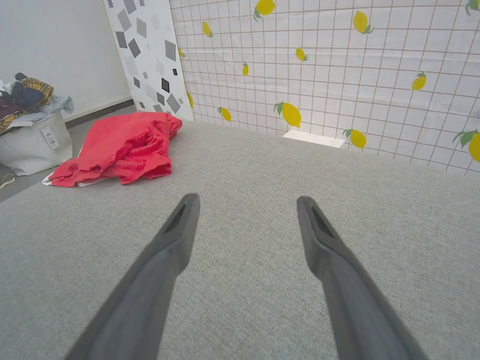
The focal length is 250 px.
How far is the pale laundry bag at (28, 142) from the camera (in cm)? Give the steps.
Real span ~ 22.5 cm
Edge pixels: (22, 127), (41, 171)
Span in the image = sqrt((41 - 22)**2 + (171 - 127)**2) = 48 px
Distance from the camera = focal length * real span / span in the image = 250 * 22.5 / 48 = 117.2 cm
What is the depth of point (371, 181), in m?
0.290
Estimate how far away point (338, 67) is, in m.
0.724
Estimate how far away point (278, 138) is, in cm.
43.0
